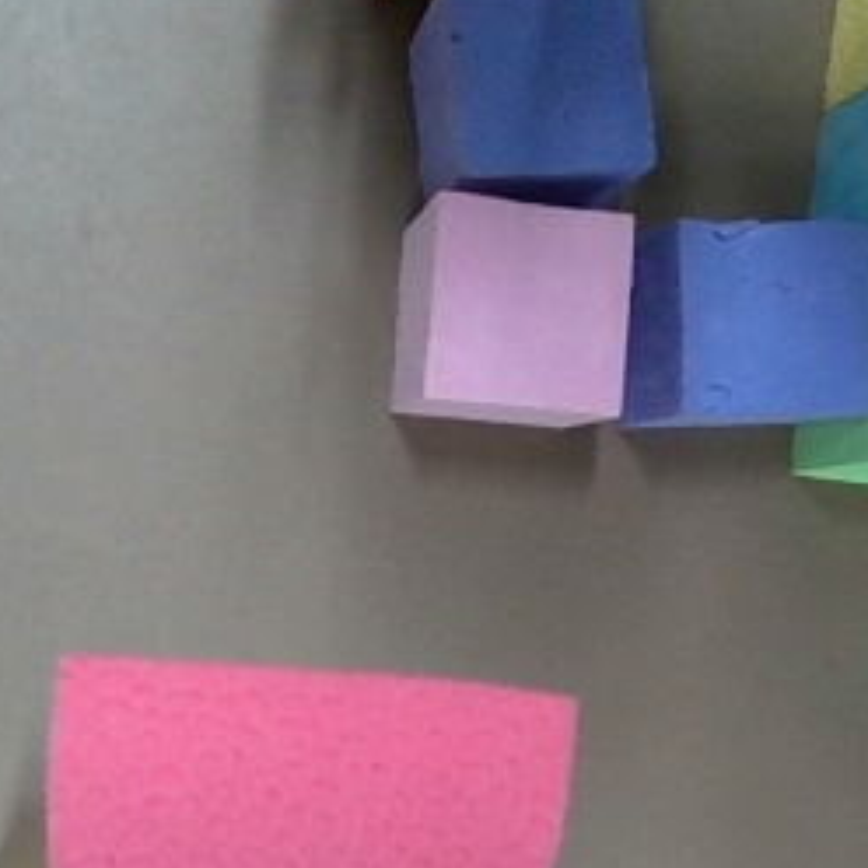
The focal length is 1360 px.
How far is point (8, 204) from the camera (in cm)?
43.0
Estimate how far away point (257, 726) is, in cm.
15.3
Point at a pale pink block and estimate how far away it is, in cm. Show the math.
Position in the image: (512, 288)
Opposite edges: (504, 423), (522, 203)
Size in the image = sqrt((522 - 504)^2 + (423 - 203)^2) = 221 px
Actual size: about 6.3 cm
Depth = focal length * actual size / size in the image = 1360 * 6.3 / 221 = 38.8 cm
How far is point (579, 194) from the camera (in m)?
0.417
